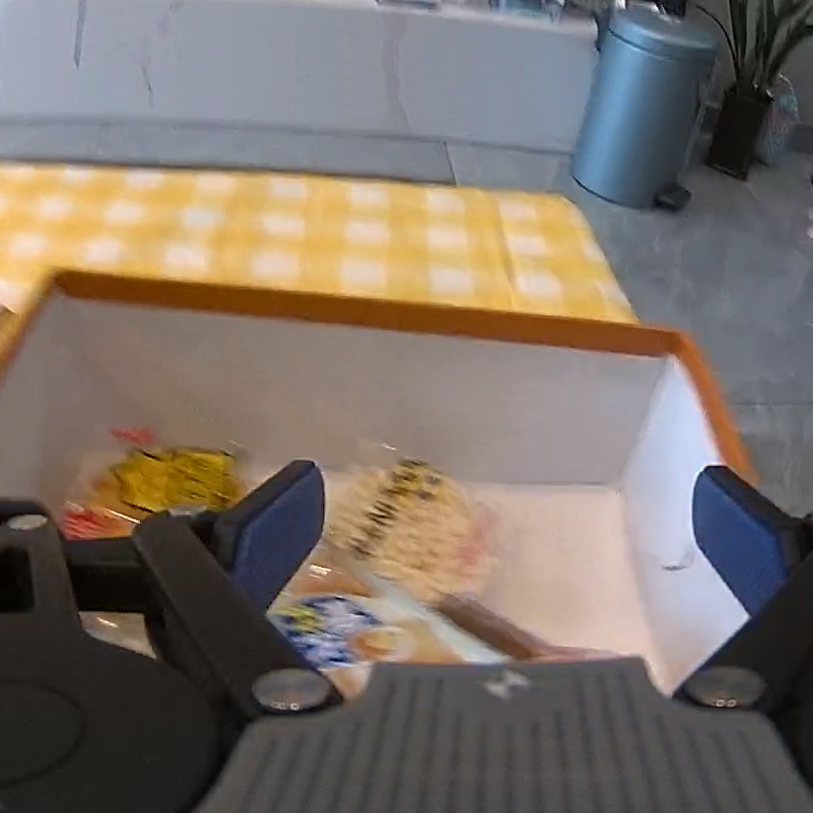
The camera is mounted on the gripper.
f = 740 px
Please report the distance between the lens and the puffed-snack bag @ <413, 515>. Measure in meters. 0.325
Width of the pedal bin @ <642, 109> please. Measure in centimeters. 24.8
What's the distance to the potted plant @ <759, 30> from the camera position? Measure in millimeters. 1705
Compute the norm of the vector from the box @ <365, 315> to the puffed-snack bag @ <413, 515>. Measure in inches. 3.7
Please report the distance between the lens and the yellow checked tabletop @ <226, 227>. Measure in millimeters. 530
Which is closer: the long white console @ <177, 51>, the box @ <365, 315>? box
